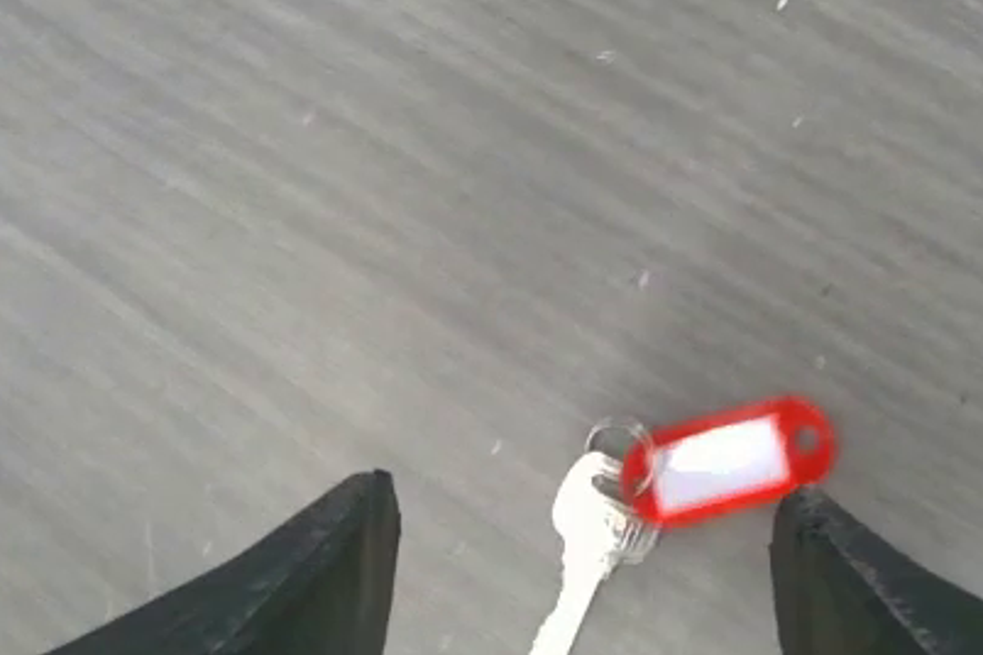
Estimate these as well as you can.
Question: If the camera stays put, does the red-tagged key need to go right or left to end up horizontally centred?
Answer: left

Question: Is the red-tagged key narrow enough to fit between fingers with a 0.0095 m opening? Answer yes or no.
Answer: no

